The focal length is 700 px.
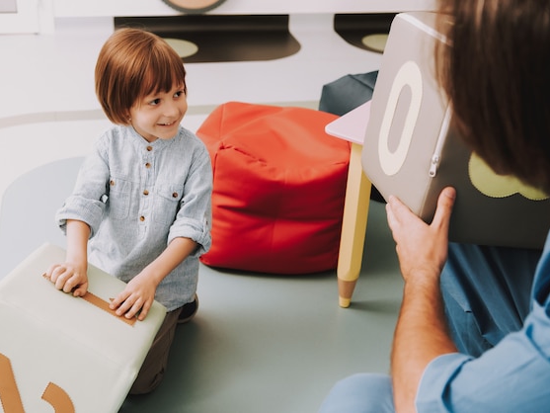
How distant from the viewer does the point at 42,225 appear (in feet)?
6.59

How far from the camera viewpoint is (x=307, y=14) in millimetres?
3832

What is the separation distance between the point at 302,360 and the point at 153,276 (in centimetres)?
46

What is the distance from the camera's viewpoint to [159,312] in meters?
1.39

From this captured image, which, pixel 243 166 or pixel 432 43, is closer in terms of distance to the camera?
pixel 432 43

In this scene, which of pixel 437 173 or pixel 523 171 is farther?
pixel 437 173

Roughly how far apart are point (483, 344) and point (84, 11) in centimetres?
276

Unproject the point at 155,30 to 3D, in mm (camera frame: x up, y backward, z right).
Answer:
(916, -3623, -621)

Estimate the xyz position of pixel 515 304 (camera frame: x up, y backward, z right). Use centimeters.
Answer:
(-17, -120, 42)

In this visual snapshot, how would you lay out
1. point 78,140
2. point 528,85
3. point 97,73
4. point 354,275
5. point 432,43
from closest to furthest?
point 528,85
point 432,43
point 97,73
point 354,275
point 78,140

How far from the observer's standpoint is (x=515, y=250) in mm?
1308

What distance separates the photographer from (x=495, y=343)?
49.0 inches

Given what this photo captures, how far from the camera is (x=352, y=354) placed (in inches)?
66.0

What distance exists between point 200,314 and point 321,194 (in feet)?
1.45

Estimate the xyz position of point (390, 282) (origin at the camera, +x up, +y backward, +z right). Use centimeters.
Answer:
(-21, -193, 32)

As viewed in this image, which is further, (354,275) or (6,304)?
(354,275)

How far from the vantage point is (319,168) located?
1.85m

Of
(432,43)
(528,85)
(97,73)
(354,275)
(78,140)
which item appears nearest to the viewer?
(528,85)

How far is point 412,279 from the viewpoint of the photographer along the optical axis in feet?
3.64

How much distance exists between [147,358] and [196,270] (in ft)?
0.74

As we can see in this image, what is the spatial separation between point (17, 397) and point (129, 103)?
1.93 feet

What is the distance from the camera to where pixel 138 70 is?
135cm

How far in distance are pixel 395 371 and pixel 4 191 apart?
5.08ft
